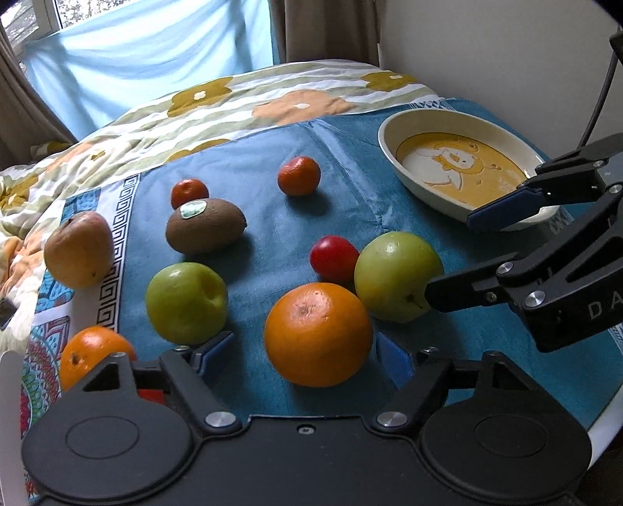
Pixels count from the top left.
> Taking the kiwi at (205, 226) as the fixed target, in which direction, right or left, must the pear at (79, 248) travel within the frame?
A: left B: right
B: right
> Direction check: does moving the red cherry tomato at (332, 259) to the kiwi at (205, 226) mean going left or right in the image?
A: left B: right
A: left
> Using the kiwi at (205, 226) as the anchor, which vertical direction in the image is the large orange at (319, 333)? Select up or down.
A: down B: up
A: down
